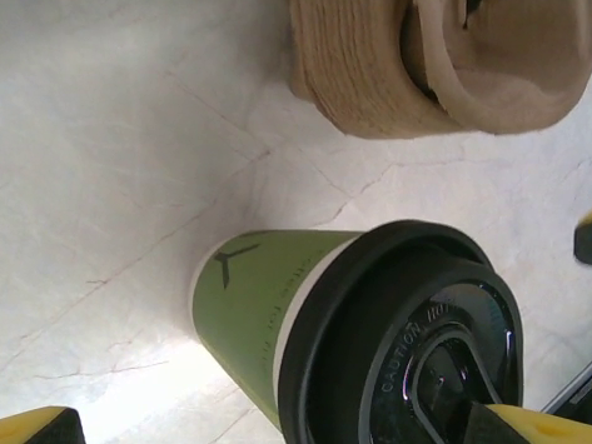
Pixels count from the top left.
Question: depth from camera for point (369, 163)
Answer: In this image, the depth of point (369, 163) is roughly 0.275 m.

Question: does point (304, 154) sit closer to the lens than point (368, 80) does
Write 1 for yes and 0 for no.
Answer: 0

Question: At what distance from the camera does point (26, 150) appear?
Answer: From where the picture was taken, point (26, 150) is about 0.180 m away.

Question: Tell me how far into the scene point (448, 244) sits, measured from the camera.
Answer: In camera coordinates, point (448, 244) has a depth of 0.148 m.

Question: Does point (518, 264) sit beyond the 0.24 m mark from the camera? Write 1 for yes and 0 for no.
Answer: 1

